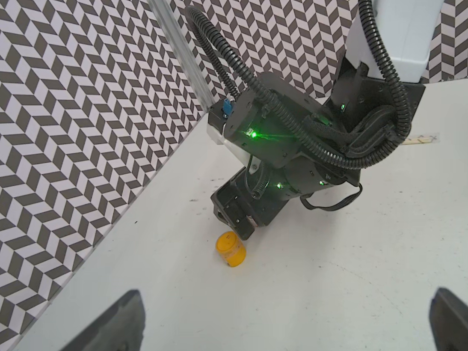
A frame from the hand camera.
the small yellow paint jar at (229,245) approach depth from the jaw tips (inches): 8.6
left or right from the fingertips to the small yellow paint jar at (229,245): left
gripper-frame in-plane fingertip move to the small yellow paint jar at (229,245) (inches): left: 2.3, down: 8.4
